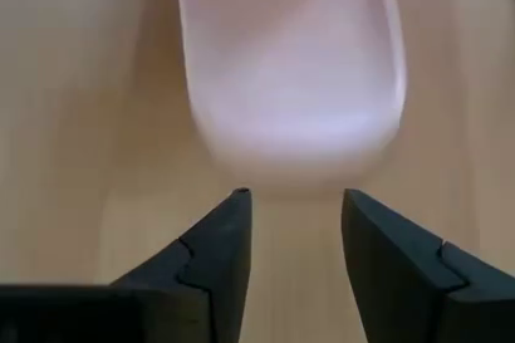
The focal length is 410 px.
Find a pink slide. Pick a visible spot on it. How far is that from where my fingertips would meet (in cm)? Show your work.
Where the fingertips would meet: at (299, 208), depth ≈ 11.0 cm
Pink slide: at (293, 45), depth ≈ 17.4 cm
Forward = object depth - fingertip depth = 17.4 - 11.0 = 6.4 cm
Right of the fingertips ≈ 0.3 cm
Down from the fingertips ≈ -5.8 cm
Total distance = √(forward² + right² + down²) = √(6.4² + 0.3² + (-5.8)²) = 8.6 cm
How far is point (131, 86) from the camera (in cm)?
18.3
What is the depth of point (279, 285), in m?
0.149
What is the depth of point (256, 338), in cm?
14.3
